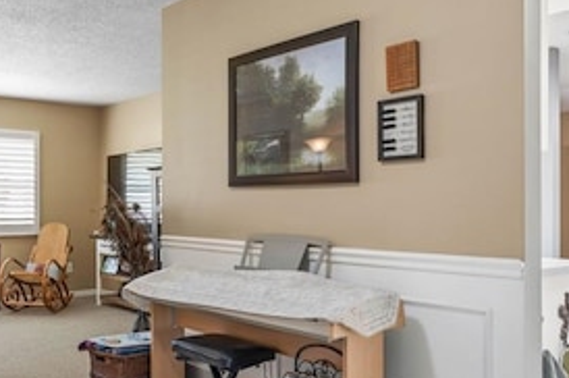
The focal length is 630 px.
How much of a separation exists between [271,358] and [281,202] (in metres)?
0.84

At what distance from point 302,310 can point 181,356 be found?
0.84 m

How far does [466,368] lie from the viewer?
266 centimetres

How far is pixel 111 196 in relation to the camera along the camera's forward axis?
497 centimetres

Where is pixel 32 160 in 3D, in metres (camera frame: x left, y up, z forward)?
(3.22, 0.36, 7.58)

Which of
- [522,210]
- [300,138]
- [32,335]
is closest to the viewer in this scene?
[522,210]

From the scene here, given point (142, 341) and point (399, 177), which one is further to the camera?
point (142, 341)

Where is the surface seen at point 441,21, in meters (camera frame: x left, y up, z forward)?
(-0.62, 0.68, 2.75)

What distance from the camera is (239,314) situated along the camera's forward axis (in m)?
2.89

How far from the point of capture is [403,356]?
2.87 m

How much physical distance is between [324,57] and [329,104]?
0.24 m

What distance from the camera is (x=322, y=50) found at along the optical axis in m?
3.20

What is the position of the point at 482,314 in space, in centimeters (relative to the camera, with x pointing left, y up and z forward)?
(-74, -49, 260)

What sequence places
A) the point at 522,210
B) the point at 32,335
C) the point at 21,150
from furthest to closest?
the point at 21,150 → the point at 32,335 → the point at 522,210

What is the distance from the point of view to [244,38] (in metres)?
3.69

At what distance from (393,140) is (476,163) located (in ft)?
1.29

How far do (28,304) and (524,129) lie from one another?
6.03 metres

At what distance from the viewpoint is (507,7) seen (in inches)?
101

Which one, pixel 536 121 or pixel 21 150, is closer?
pixel 536 121

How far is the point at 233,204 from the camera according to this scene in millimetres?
3745

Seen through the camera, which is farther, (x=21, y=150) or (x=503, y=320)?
(x=21, y=150)

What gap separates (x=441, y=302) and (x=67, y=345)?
3.61m

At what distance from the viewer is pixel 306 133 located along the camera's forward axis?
3.28 metres
